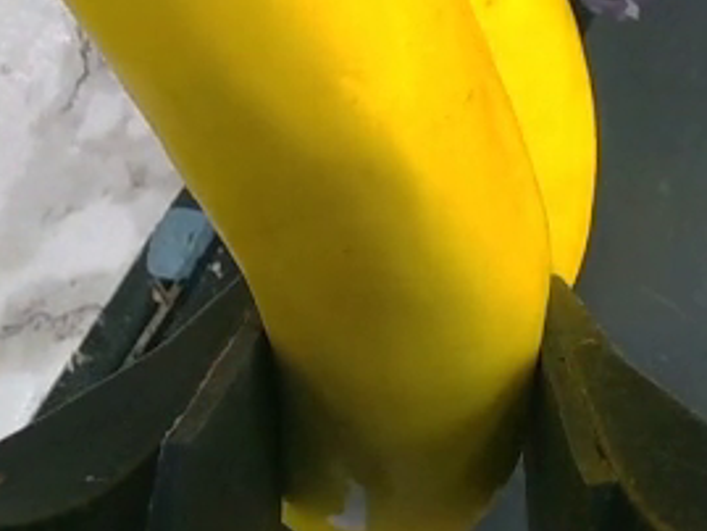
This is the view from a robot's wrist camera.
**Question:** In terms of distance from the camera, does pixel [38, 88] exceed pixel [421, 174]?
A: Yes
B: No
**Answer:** A

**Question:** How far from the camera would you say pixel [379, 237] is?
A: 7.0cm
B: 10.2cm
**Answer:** B

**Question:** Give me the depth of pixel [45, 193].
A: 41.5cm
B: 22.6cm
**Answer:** A

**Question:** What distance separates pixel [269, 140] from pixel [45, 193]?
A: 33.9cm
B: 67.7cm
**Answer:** A

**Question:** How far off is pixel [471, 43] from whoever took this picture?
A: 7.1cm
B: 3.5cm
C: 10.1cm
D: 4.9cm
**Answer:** C

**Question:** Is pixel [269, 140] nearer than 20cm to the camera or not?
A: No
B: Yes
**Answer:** B

